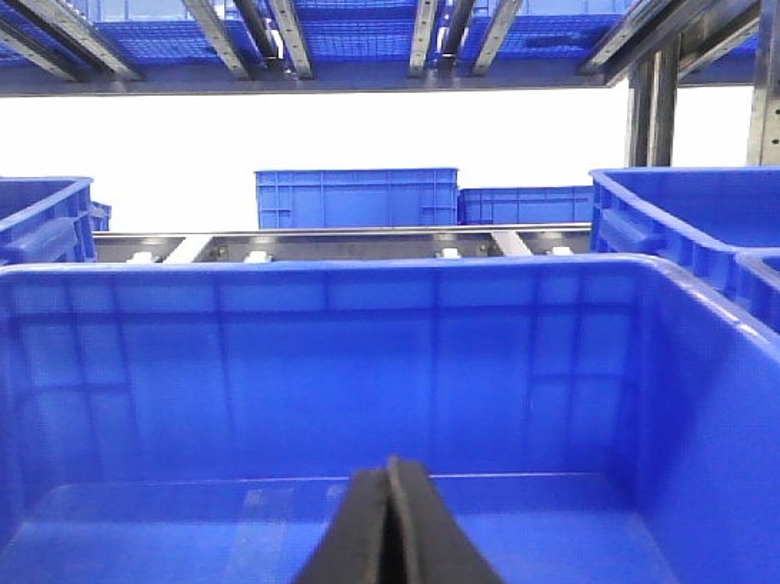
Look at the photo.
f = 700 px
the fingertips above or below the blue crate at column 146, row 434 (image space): below
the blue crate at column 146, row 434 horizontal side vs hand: left
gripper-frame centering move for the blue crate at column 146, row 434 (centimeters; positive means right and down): (-16.3, 16.9)
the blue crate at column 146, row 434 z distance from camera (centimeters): 48.6
